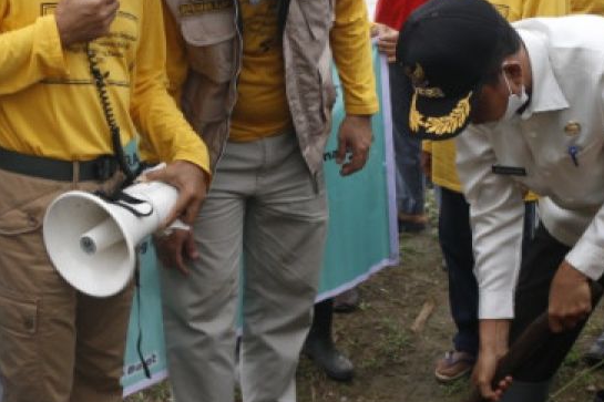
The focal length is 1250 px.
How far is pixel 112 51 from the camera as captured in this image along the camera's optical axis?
296cm

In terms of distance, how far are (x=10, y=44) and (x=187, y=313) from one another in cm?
102

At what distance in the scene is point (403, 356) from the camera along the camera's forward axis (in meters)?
4.57

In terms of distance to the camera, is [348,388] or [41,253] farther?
[348,388]

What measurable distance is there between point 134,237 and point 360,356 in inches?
75.9

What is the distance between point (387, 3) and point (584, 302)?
267 centimetres

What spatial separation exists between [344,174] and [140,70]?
0.85 m

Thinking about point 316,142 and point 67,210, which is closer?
point 67,210

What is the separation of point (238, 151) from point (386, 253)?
1610 mm

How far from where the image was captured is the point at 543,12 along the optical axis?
393cm

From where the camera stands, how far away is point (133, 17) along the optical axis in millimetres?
3024

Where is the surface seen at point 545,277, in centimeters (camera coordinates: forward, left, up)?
(333, -66, -21)

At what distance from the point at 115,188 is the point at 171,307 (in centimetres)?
55

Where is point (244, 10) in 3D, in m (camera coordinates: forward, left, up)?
(3.34, 0.15, 0.51)

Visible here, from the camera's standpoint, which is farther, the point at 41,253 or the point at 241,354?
the point at 241,354

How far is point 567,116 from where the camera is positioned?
289cm

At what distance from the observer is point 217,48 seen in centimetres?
331

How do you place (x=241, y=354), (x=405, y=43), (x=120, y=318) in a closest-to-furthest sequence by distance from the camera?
1. (x=405, y=43)
2. (x=120, y=318)
3. (x=241, y=354)

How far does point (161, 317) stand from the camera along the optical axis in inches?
156

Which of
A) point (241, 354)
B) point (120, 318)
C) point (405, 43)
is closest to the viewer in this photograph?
point (405, 43)

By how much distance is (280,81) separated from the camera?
3474 mm

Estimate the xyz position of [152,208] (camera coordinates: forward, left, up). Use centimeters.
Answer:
(289, 34, -2)

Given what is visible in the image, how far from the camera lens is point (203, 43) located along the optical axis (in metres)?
3.28
